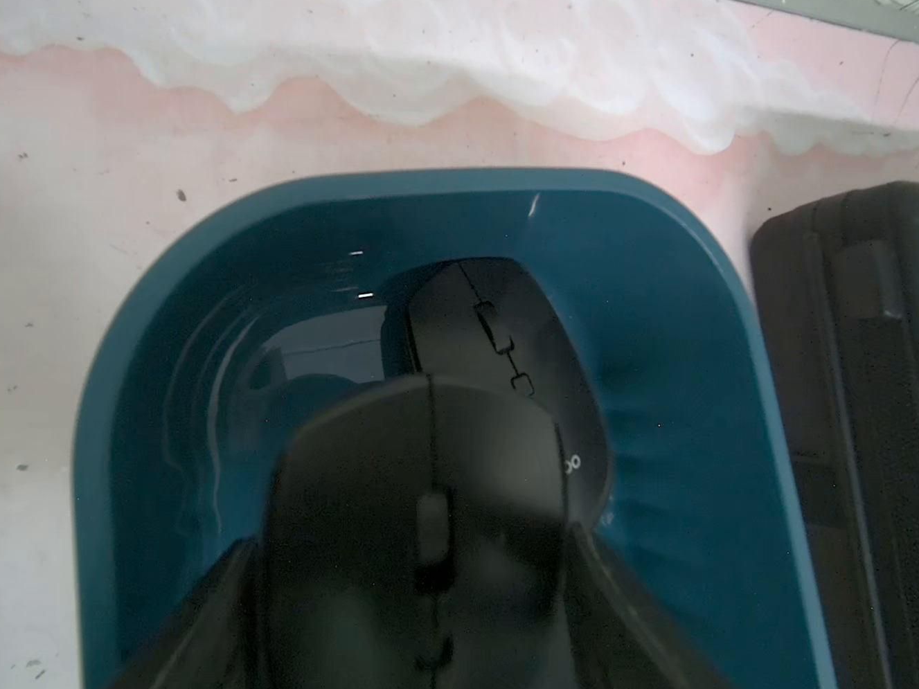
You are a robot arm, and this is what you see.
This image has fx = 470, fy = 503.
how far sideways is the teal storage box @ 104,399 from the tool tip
left by 5.2 cm
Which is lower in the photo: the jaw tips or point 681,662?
point 681,662
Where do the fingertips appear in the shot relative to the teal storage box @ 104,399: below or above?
below
